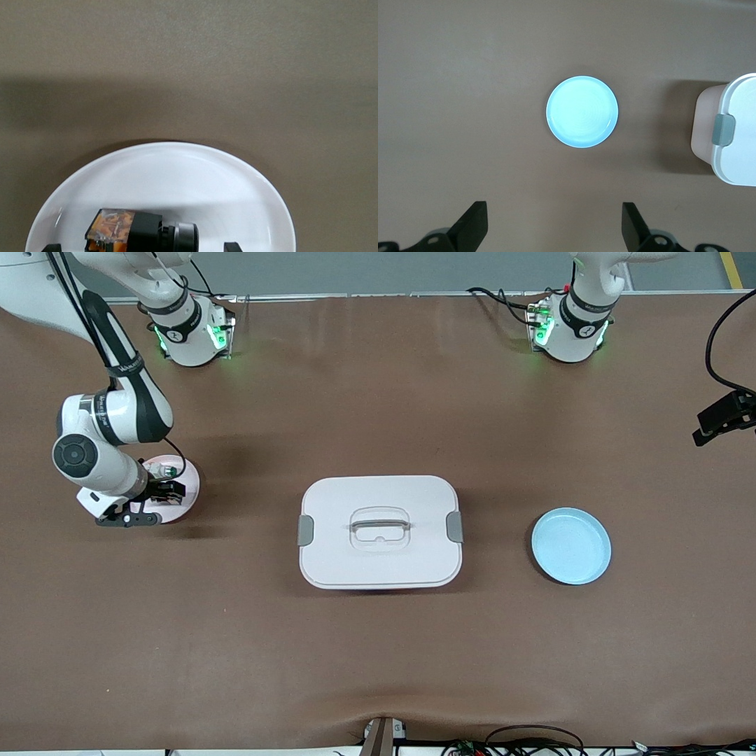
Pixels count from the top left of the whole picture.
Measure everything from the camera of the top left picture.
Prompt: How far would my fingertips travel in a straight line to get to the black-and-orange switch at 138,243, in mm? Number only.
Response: 10

